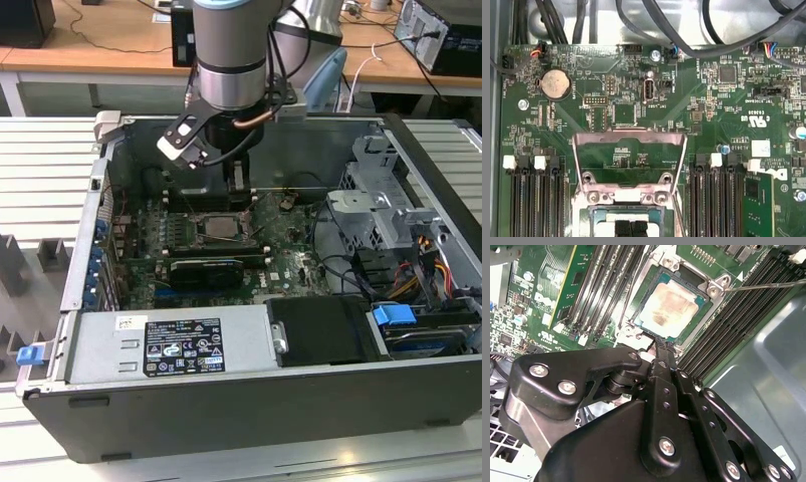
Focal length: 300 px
[request] How far into the scene is the spot at x=502, y=17, counting from the camera? (in mm) Leave out the unit.
[reply] 205
[request] Calculate the distance from the thin silvery cpu cover located at x=629, y=138 to the spot at x=670, y=38. (in mm) Leave out the unit.
[reply] 71
[request] please estimate depth for the spot at x=527, y=77
(in mm) Leave out the unit.
[reply] 205
